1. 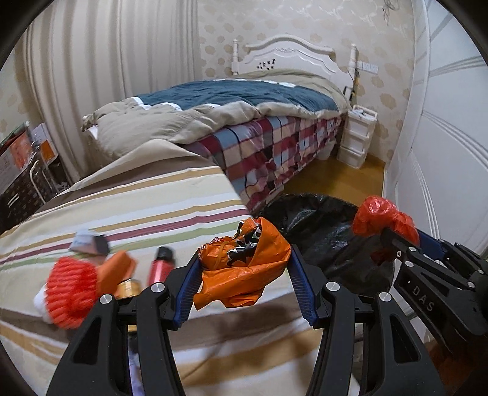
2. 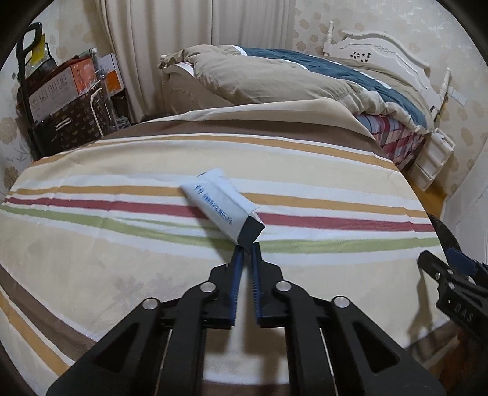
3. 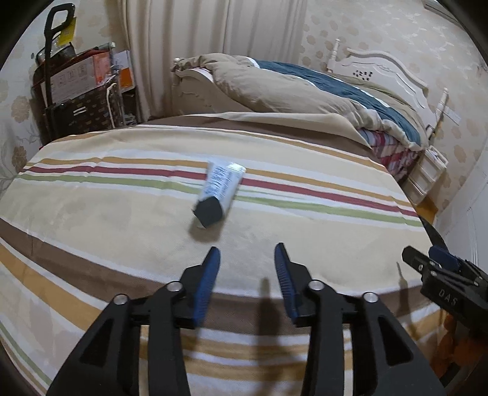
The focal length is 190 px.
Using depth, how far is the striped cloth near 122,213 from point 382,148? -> 82.4 cm
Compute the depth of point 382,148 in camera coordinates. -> 57.6 cm
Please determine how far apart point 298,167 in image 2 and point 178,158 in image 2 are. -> 12.7 cm
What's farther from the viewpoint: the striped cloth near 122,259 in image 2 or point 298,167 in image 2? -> point 298,167 in image 2
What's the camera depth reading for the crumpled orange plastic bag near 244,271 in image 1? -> 9.1 cm
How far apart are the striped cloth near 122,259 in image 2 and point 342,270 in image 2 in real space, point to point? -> 16.5 cm
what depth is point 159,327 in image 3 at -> 5.1 cm
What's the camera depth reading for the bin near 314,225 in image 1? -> 38.0 cm
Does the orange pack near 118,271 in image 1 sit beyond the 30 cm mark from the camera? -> no
